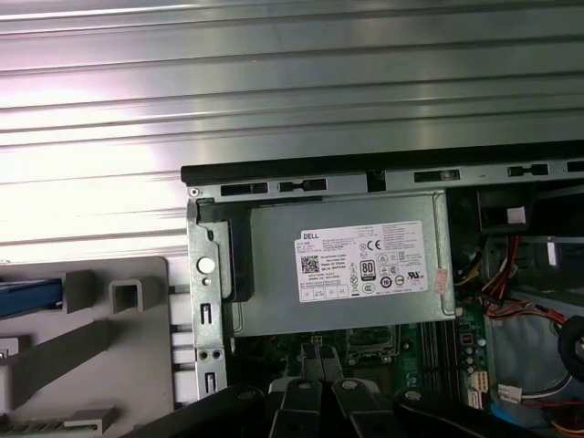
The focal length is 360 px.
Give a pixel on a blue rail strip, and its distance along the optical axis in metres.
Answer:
(27, 296), 0.288 metres

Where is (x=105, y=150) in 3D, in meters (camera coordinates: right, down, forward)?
(-0.196, -0.077, 0.376)

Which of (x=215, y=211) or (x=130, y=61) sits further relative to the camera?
(x=130, y=61)

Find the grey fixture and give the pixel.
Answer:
[100,338]

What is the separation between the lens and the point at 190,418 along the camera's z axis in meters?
0.09

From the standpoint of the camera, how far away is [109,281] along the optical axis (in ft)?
1.20

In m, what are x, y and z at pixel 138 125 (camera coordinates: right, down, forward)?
(-0.161, -0.103, 0.377)

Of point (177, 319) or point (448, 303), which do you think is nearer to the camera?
point (448, 303)

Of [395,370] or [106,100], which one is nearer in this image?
[395,370]

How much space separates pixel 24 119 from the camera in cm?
37.6

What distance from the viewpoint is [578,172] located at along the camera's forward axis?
21.1 centimetres

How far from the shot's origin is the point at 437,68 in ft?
1.26

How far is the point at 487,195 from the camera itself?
0.22 meters

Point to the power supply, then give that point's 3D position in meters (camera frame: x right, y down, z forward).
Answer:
(351,275), at (0.036, 0.031, 0.216)

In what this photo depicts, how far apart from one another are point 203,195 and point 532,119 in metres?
0.37

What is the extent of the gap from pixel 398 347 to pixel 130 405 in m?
0.27

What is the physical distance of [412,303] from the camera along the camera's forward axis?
0.708 ft

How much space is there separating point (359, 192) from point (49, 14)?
15.73 inches

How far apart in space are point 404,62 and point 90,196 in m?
0.36

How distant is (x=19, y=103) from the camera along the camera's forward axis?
0.38 meters
